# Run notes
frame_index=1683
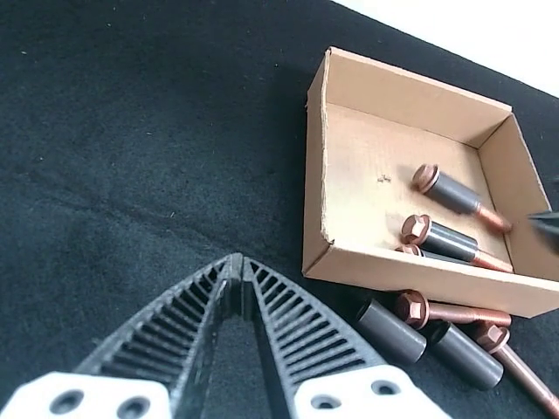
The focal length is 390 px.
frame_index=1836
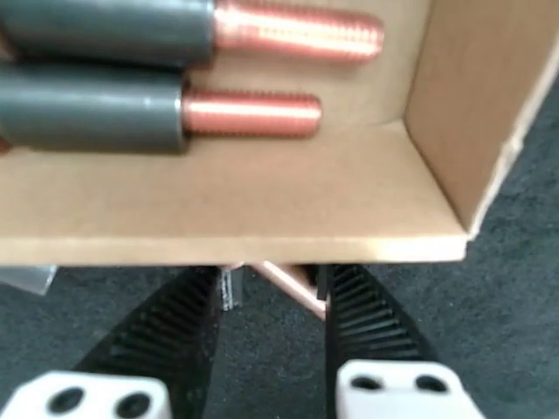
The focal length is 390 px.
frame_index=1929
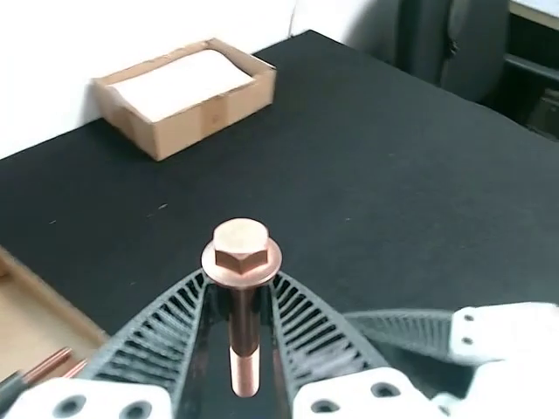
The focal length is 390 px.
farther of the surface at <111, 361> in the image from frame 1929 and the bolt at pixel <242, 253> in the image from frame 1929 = the bolt at pixel <242, 253> in the image from frame 1929
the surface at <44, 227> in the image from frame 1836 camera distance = 9 centimeters
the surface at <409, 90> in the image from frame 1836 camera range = 12 centimeters
